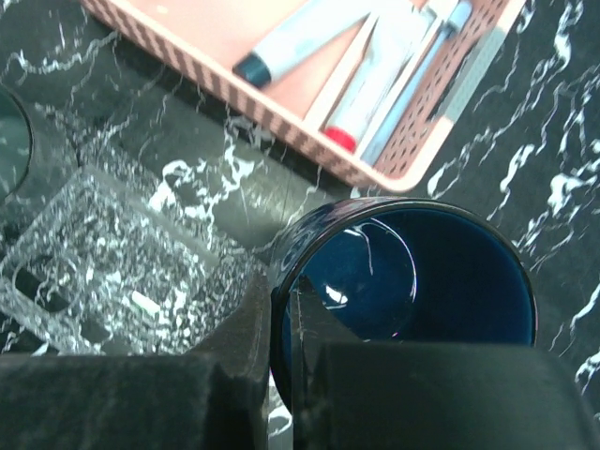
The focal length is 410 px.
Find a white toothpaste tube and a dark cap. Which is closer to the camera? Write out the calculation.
White toothpaste tube: pixel (403, 23), depth: about 34.8 cm
Dark cap: pixel (251, 69), depth: about 31.2 cm
Comparison: 31.2 < 34.8
Answer: dark cap
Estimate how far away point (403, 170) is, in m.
0.285
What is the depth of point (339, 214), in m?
0.135
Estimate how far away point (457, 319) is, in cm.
16.9
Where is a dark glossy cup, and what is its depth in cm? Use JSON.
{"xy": [412, 267], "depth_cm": 19.4}
